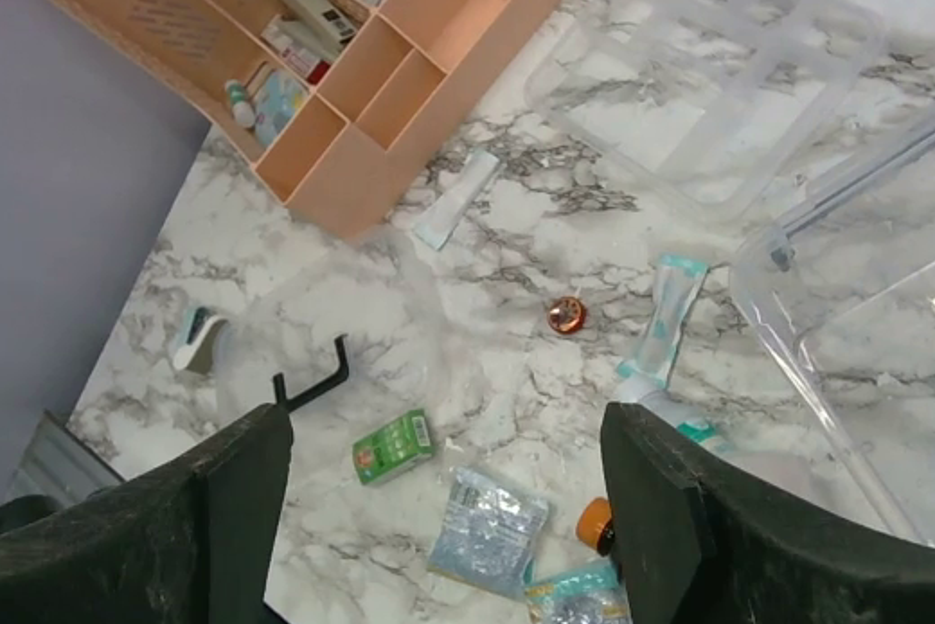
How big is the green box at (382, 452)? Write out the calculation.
Actual size ~ 6.4 cm
Endpoints: (354, 467), (430, 429)
Size in the image = sqrt((430 - 354)**2 + (467 - 429)**2) = 85 px
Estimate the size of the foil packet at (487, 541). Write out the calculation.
Actual size ~ 7.0 cm
Endpoints: (474, 584), (507, 478)
Size in the image = sqrt((507 - 474)**2 + (584 - 478)**2) = 111 px
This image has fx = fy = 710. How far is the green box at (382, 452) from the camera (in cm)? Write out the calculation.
Distance = focal length * actual size / size in the image = 710 * 6.4 / 85 = 53.5 cm
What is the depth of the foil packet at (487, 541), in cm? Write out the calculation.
Distance = focal length * actual size / size in the image = 710 * 7.0 / 111 = 44.8 cm
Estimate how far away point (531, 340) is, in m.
0.497
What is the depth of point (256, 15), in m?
0.746
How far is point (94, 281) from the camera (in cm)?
79.8
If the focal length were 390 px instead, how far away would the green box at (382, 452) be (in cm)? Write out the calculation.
Distance = focal length * actual size / size in the image = 390 * 6.4 / 85 = 29.4 cm
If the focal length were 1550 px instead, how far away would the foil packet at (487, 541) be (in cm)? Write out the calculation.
Distance = focal length * actual size / size in the image = 1550 * 7.0 / 111 = 97.7 cm
